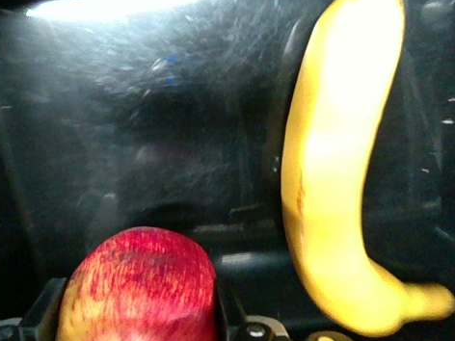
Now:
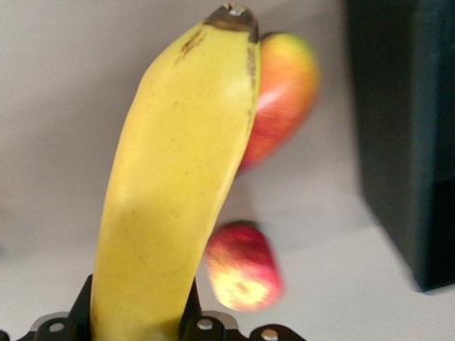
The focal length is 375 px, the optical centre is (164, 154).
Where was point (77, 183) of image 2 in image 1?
out of view
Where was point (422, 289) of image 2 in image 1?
out of view
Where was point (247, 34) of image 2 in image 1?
moved
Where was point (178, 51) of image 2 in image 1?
moved
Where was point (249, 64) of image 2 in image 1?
moved
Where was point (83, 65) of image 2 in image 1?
out of view
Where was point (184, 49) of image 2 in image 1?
moved
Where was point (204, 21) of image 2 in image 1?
moved
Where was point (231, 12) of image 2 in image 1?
moved
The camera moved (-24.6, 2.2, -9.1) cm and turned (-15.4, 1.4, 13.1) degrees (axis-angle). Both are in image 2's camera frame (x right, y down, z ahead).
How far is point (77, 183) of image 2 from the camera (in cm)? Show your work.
Same point in image 1: out of view, so can't triangulate
Depth ≈ 32.5 cm
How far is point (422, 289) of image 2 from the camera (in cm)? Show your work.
Same point in image 1: out of view, so can't triangulate
Depth ≈ 29.1 cm
